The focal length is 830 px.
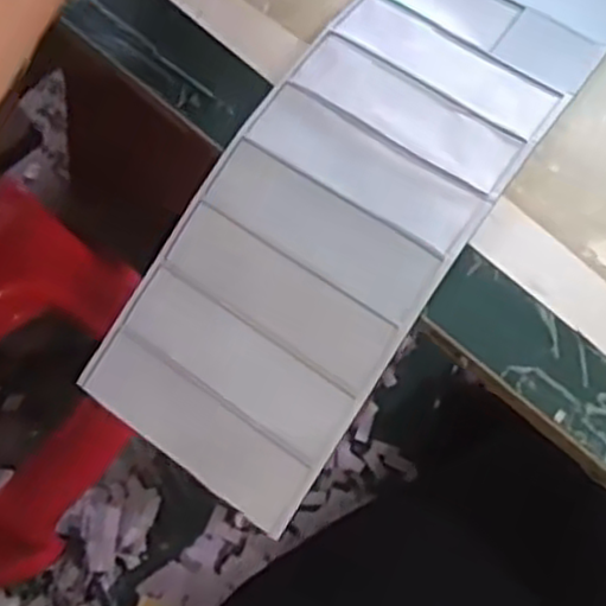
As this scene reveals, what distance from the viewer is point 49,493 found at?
96.5 centimetres

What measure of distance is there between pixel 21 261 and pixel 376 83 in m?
0.45

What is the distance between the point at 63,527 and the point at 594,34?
0.89m

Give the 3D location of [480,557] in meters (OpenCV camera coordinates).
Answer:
(0.128, 0.181, 0.599)

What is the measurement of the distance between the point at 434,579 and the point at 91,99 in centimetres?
64.0

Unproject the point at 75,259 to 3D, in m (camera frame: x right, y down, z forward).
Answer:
(-0.211, -0.043, 0.823)

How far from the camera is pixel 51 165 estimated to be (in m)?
1.28

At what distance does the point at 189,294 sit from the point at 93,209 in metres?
0.62

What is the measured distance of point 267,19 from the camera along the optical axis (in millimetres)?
443

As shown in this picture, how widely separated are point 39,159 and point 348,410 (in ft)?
3.31

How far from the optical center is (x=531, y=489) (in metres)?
0.59

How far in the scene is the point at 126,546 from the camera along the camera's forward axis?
3.502ft

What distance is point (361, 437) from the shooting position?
1079 millimetres

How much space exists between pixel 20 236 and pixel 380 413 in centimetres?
52.5

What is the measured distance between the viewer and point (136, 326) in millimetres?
427

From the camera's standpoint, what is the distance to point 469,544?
0.60 m

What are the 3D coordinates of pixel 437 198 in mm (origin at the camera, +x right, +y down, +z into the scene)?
(63, -50, 389)

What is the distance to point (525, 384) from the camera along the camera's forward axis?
36.2cm
